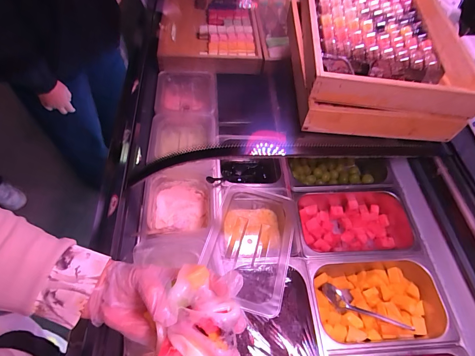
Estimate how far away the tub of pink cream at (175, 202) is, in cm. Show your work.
Opposite edges: (144, 198), (213, 197)
Real span parallel to the image plane ≈ 16.0 cm
Span in the image = sqrt((213 - 144)^2 + (198 - 197)^2) = 69 px
Focal length ≈ 290 px
Depth = focal length * real span / span in the image = 290 * 16.0 / 69 = 67.2 cm
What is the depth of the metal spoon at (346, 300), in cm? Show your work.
Opposite edges: (326, 282), (413, 331)
Real span parallel to the image plane ≈ 20.0 cm
Span in the image = sqrt((413 - 326)^2 + (331 - 282)^2) = 100 px
Depth = focal length * real span / span in the image = 290 * 20.0 / 100 = 58.0 cm
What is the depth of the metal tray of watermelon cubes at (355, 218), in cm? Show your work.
Opposite edges: (300, 225), (409, 221)
Real span parallel to the image plane ≈ 25.8 cm
Span in the image = sqrt((409 - 300)^2 + (225 - 221)^2) = 109 px
Depth = focal length * real span / span in the image = 290 * 25.8 / 109 = 68.6 cm
